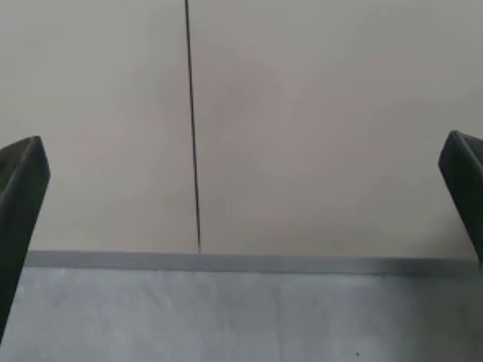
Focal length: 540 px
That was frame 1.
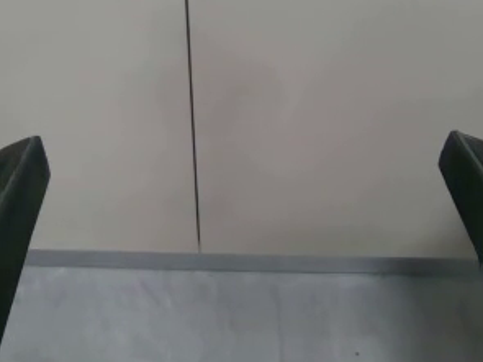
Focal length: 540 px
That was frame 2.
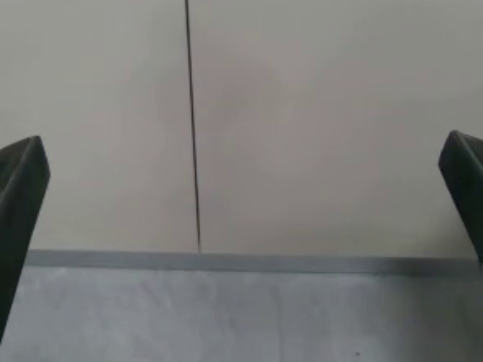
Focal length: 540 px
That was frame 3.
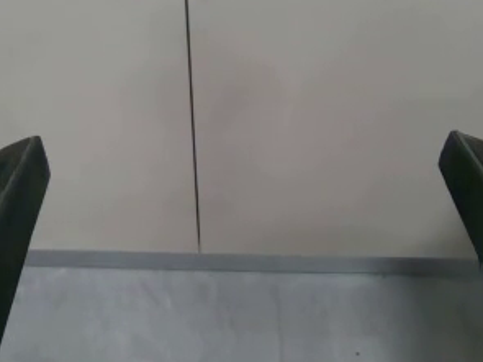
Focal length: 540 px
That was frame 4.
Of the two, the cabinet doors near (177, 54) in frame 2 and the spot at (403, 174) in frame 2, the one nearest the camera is the cabinet doors near (177, 54) in frame 2.
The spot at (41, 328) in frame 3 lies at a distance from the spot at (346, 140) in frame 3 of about 0.544 m.
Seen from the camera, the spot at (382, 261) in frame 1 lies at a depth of 0.874 m.
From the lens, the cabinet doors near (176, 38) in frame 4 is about 0.549 m away.
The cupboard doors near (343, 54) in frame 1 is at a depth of 0.566 m.
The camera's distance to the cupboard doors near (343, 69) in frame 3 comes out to 0.578 m.
